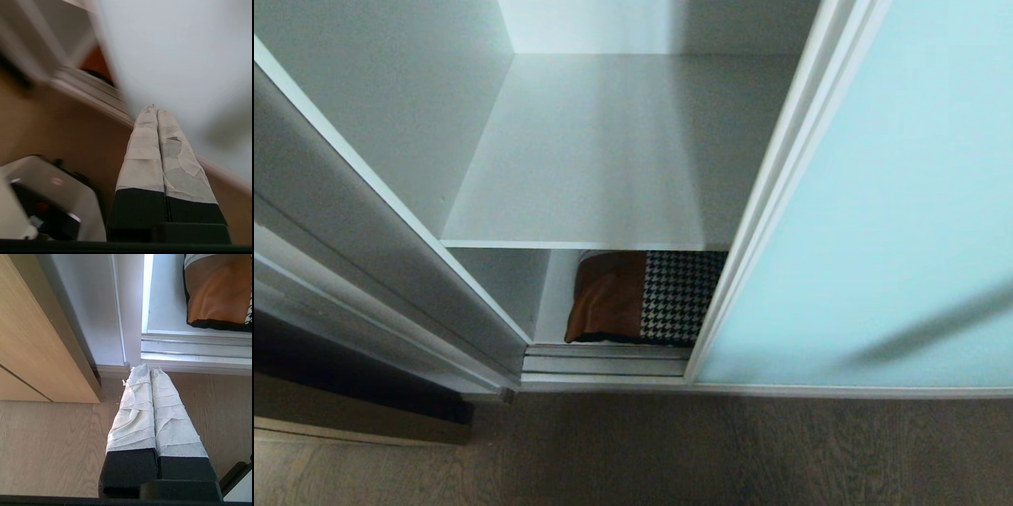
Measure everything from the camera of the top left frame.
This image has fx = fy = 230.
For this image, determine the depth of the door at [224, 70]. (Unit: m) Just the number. 0.339
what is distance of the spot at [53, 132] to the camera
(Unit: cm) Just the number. 102.0
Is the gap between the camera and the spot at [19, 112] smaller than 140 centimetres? Yes.
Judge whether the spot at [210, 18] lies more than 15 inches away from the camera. No.
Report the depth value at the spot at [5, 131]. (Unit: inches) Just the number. 41.0
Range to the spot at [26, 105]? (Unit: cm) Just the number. 107.3
